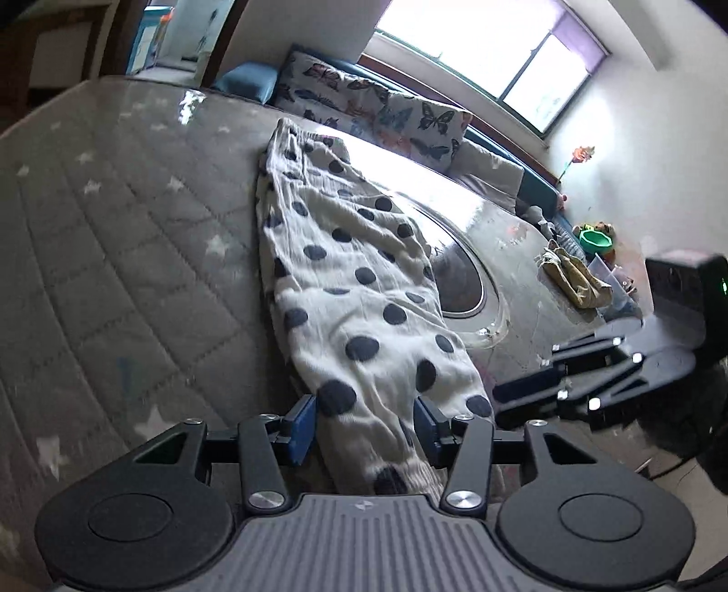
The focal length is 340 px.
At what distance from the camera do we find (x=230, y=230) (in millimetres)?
250

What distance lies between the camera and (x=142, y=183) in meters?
0.23

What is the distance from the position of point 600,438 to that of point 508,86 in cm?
313.2

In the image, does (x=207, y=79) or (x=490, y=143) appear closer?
(x=207, y=79)

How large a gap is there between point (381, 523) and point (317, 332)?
0.488 feet

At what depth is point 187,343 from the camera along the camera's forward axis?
6.78 inches

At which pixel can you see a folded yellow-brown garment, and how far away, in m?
[573, 278], 0.649 m

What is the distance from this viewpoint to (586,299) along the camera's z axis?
1.986 ft

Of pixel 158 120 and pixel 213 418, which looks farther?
pixel 158 120

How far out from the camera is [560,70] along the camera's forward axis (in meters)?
2.08

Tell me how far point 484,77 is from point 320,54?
64.85 inches

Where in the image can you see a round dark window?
[469, 283]

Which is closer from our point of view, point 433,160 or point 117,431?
point 117,431

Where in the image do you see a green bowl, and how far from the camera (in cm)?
(596, 242), 194.9 cm

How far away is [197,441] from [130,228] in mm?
203

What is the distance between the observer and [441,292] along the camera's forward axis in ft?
1.13

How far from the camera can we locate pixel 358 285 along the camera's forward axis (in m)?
0.26

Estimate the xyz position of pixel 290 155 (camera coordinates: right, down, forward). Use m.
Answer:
(-0.095, -0.208, 0.382)

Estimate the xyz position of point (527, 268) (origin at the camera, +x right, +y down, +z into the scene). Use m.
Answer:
(0.297, -0.096, 0.564)

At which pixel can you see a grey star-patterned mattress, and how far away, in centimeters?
(114,219), 19.5 centimeters

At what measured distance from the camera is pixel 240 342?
192 mm
